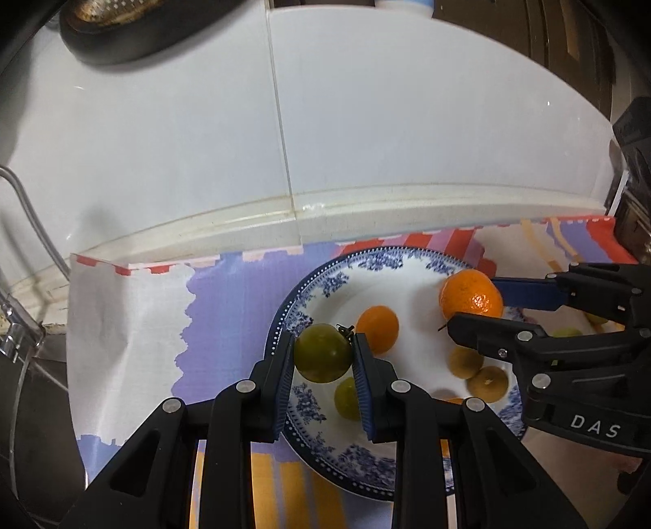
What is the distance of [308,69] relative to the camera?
0.152 m

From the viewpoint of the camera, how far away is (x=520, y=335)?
0.077m

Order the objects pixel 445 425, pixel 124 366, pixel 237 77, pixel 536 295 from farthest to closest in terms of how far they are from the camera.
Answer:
1. pixel 124 366
2. pixel 237 77
3. pixel 536 295
4. pixel 445 425

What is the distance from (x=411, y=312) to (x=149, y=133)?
28.6cm

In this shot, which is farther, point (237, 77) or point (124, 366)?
point (124, 366)

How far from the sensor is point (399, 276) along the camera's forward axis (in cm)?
22.3

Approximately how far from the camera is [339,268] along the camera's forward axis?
22.8 centimetres

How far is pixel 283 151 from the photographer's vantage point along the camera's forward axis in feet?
0.668

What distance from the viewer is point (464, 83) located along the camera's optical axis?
160 millimetres

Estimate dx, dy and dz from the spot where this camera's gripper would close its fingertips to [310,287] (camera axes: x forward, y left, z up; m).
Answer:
(0.083, 0.010, 0.025)

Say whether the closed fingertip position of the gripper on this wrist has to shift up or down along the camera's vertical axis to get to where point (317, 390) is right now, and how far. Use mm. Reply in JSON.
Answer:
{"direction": "down", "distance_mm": 41}

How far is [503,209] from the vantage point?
257mm

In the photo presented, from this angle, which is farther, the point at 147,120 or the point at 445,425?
the point at 147,120

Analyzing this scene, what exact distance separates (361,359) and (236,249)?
0.197 metres

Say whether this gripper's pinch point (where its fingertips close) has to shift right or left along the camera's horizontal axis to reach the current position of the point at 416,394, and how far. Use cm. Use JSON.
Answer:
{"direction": "right", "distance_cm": 3.1}

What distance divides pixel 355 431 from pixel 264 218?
8.01 inches

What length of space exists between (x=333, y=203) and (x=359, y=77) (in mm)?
130

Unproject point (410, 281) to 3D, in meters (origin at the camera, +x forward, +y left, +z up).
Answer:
(0.219, -0.081, -0.005)

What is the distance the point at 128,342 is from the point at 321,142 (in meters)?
0.276

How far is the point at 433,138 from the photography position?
0.206m

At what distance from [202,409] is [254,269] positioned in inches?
7.03

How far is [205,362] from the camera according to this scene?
0.592 feet

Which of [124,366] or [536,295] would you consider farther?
[124,366]

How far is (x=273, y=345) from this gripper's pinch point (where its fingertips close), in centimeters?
5.8

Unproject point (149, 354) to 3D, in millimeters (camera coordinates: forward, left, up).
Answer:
(186, 163, -73)

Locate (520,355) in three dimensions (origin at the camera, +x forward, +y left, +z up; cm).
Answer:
(7.3, -7.9, -3.1)

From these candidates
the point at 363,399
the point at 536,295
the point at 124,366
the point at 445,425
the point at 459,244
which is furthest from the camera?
the point at 459,244
